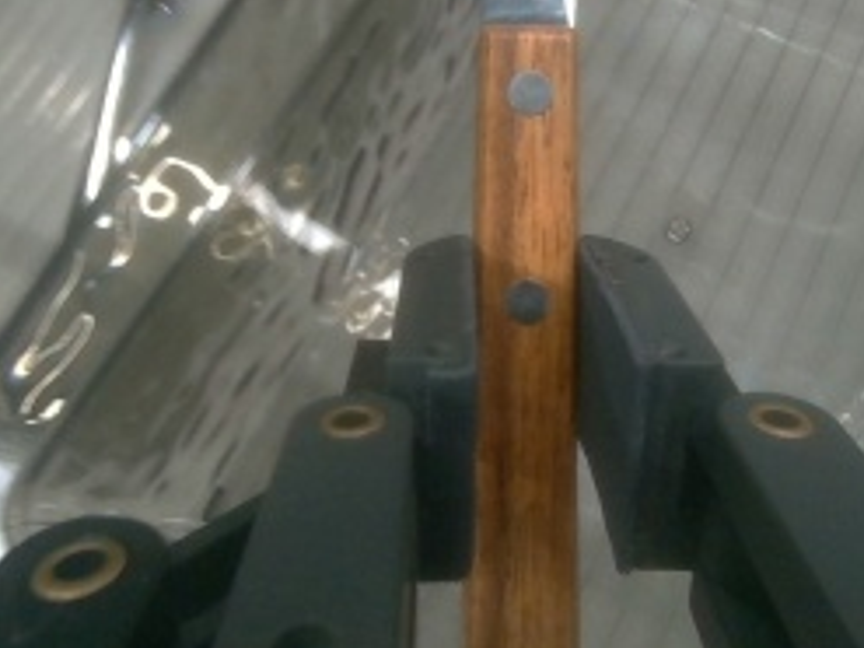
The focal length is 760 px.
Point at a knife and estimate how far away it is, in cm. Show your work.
Pixel: (522, 576)
Edges: (479, 244), (577, 245)
Size in pixels = √((577 − 479)² + (245 − 244)²) = 98 px
True size ≈ 1.2 cm
Depth = focal length × true size ÷ size in pixels = 760 × 1.2 ÷ 98 = 9.3 cm
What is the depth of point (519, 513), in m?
0.09
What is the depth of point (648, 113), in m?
0.22
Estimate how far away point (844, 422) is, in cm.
18.8
